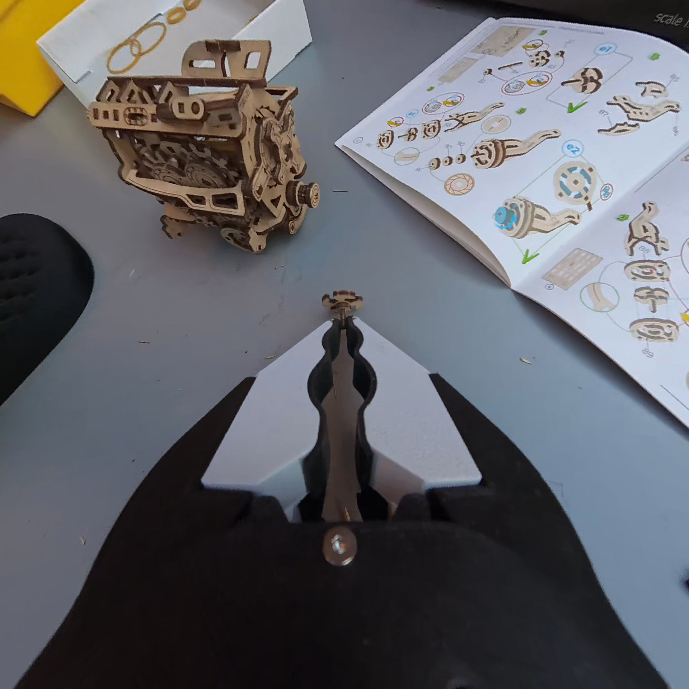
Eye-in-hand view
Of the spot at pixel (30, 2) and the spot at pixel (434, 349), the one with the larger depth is the spot at pixel (30, 2).
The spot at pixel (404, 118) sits 7.4 inches from the camera.
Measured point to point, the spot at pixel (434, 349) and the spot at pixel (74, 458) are 8.7 inches apart.
